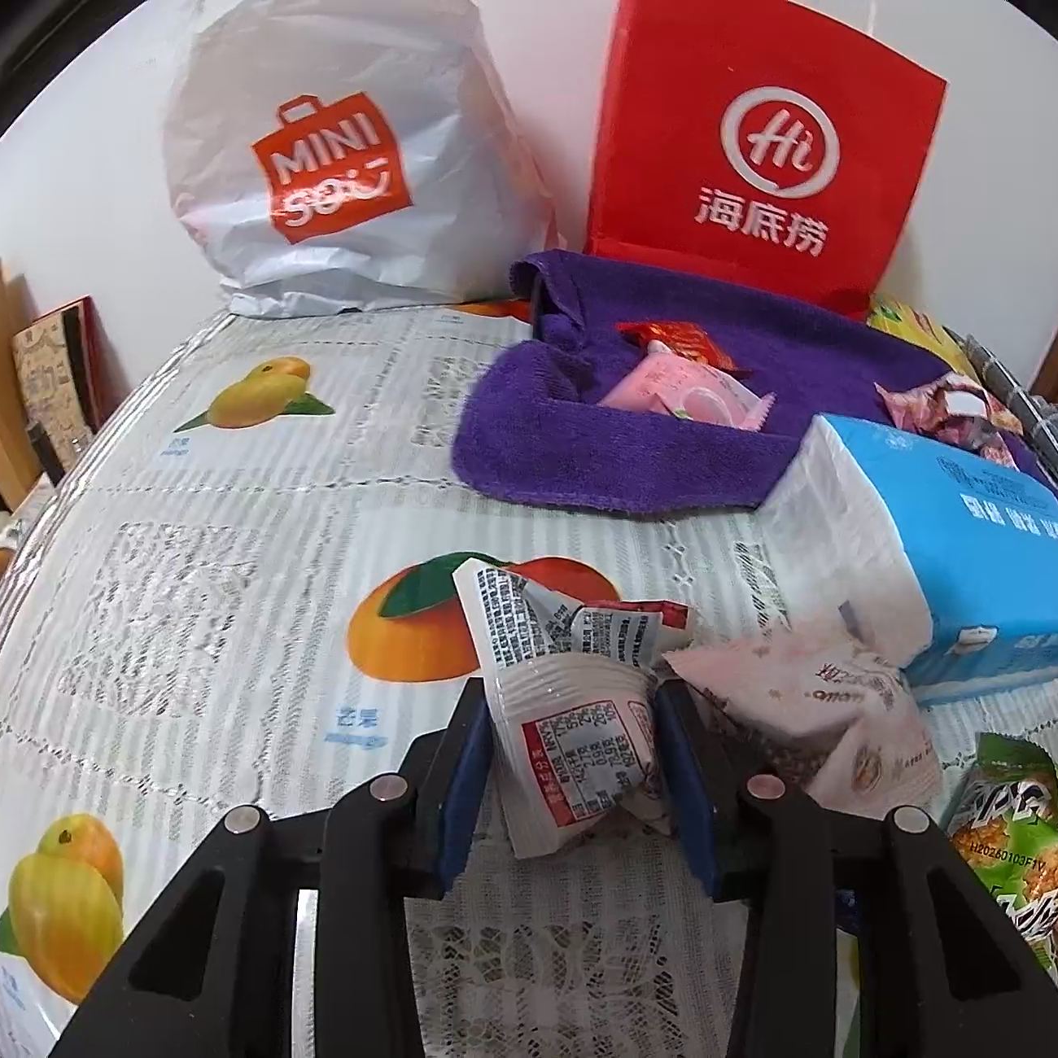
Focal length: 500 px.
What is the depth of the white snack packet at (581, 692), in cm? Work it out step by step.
Actual size ≈ 3.4 cm
Opposite edges: (490, 710), (650, 679)
Apparent size = √((650 - 490)² + (710 - 679)²) = 163 px
Distance = focal length × actual size / apparent size = 500 × 3.4 / 163 = 10.4 cm
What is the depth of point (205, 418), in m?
0.190
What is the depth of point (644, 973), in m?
0.085
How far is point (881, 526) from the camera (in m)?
0.115
